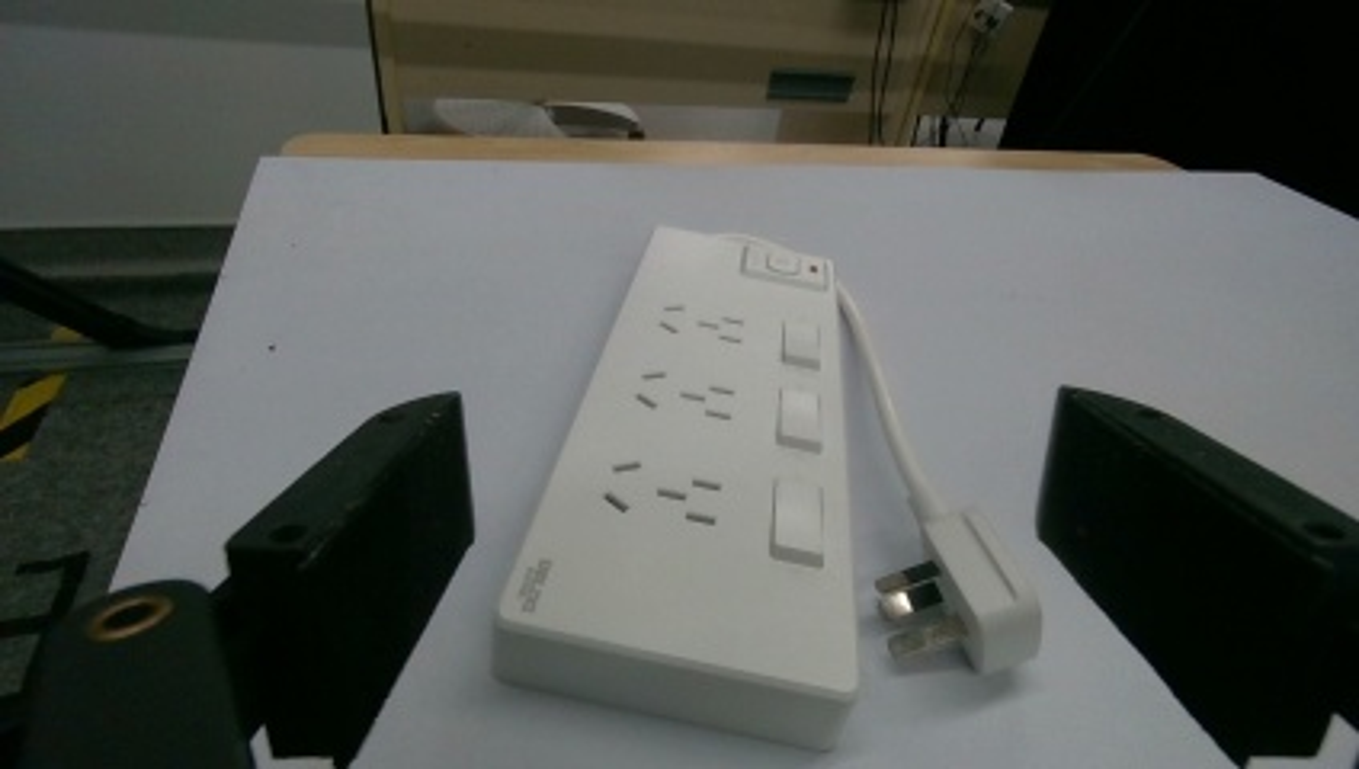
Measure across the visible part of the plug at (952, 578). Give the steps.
True span: about 3.8 cm
Opposite edges: (938, 521), (974, 667)
Apparent span = sqrt((974 - 938)^2 + (667 - 521)^2) = 150 px
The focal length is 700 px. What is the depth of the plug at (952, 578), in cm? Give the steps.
Depth = focal length * true span / apparent span = 700 * 3.8 / 150 = 17.7 cm
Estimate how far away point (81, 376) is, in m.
1.08
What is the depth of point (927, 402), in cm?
29.0
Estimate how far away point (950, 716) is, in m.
0.18
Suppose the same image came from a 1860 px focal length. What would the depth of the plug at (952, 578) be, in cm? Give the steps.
Depth = focal length * true span / apparent span = 1860 * 3.8 / 150 = 47.1 cm
